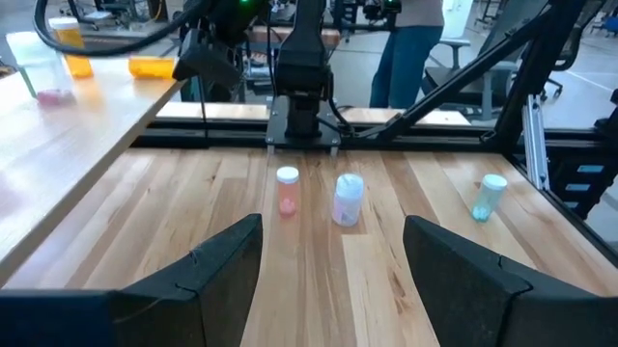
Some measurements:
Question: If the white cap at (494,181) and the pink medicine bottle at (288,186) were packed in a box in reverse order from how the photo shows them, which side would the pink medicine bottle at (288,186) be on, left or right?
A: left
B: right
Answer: B

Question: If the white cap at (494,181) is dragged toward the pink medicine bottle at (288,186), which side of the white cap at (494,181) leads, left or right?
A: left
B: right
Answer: A

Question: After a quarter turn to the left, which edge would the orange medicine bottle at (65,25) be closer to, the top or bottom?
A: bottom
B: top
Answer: A

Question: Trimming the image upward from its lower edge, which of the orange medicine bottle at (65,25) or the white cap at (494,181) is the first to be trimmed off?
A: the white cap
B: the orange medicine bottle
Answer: A

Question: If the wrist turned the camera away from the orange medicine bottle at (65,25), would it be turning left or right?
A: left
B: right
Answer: B

